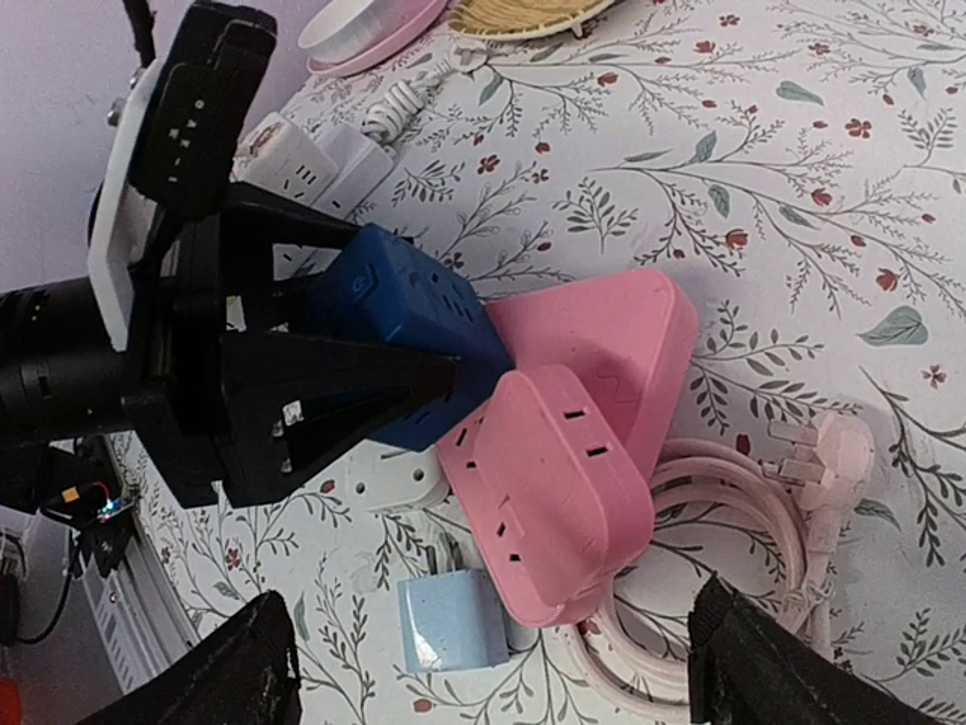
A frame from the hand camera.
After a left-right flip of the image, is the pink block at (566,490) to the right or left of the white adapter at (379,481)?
Left.
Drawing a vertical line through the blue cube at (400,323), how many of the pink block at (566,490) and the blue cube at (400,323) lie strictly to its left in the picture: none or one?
None.
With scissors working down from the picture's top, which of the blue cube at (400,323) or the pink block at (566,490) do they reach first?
The blue cube.
